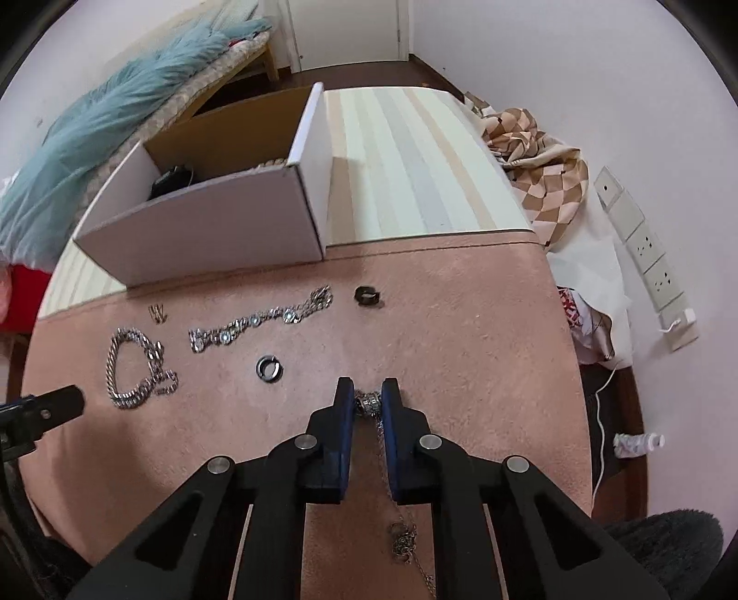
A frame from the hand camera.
**Question:** i need the depth for the open white box at x=208, y=231
[A] 63 mm [B] 618 mm [C] 288 mm [D] 134 mm
**Answer:** [D]

**Question:** Is the pink suede-like cloth at x=461, y=345 at less than 100 mm from the camera?
[A] No [B] Yes
**Answer:** [A]

**Question:** Has the surface at x=208, y=143 got more than 400 mm of space between it and the camera?
[A] No [B] Yes
**Answer:** [A]

**Question:** I need to know: is the checked cloth at x=538, y=180 over 280 mm from the camera?
[A] No [B] Yes
**Answer:** [B]

**Question:** between the striped tablecloth at x=405, y=162 and the surface at x=431, y=467 which is further from camera
[A] the striped tablecloth at x=405, y=162 [B] the surface at x=431, y=467
**Answer:** [A]

**Question:** So how far away from us is the surface at x=215, y=323 in this picture?
[A] 94 mm [B] 57 mm [C] 254 mm [D] 155 mm
**Answer:** [D]

**Question:** I'd like to know which is nearer the camera: the surface at x=257, y=92 or the surface at x=545, y=278.
[A] the surface at x=545, y=278 [B] the surface at x=257, y=92
**Answer:** [A]

**Question:** What's the distance from my viewpoint to the surface at x=444, y=127?
[A] 469 mm [B] 238 mm
**Answer:** [B]

